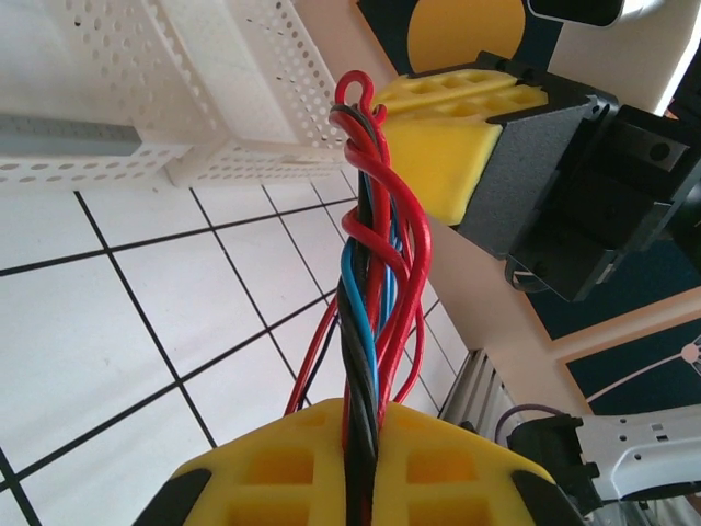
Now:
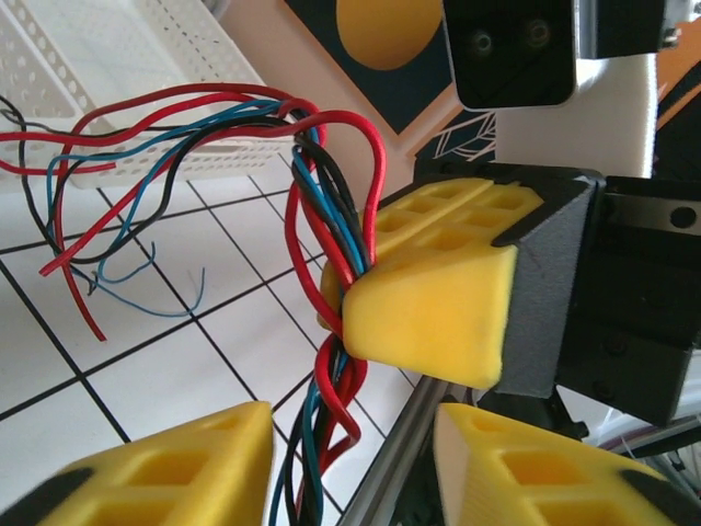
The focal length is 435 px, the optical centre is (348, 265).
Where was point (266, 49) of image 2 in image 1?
[331, 50]
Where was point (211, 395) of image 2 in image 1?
[279, 406]
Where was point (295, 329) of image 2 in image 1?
hidden
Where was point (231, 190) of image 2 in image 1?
[297, 196]
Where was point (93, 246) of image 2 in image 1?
[185, 244]
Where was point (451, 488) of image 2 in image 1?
on the gripper
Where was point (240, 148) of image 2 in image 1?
[318, 162]
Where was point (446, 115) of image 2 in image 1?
hidden
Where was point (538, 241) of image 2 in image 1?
moved
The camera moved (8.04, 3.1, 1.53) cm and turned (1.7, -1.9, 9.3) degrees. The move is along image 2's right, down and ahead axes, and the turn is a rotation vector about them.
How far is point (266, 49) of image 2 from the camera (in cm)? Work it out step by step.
Same point in image 1: (331, 50)
Lens distortion: small
Corrected for the turn = (331, 50) rotated by (-1.7, 1.9, -9.3) degrees = (313, 70)
Shift in x = 313 - 266 = 47 px
Pixels from centre = 313 - 348 = -35 px
Depth = (focal length * move right - pixels from centre * move ahead) / shift = (435 * 8.04 - (-35) * 1.53) / 47 = (3497.4 - (-53.55)) / 47 = 3550.95 / 47 = 75.6 cm
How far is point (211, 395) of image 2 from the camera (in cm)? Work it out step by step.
Same point in image 1: (279, 406)
Lens distortion: small
Corrected for the turn = (279, 406) rotated by (-1.7, 1.9, -9.3) degrees = (318, 428)
Shift in x = 318 - 211 = 107 px
Pixels from centre = 318 - 348 = -30 px
Depth = (focal length * move right - pixels from centre * move ahead) / shift = (435 * 8.04 - (-30) * 1.53) / 107 = (3497.4 - (-45.9)) / 107 = 3543.3 / 107 = 33.1 cm
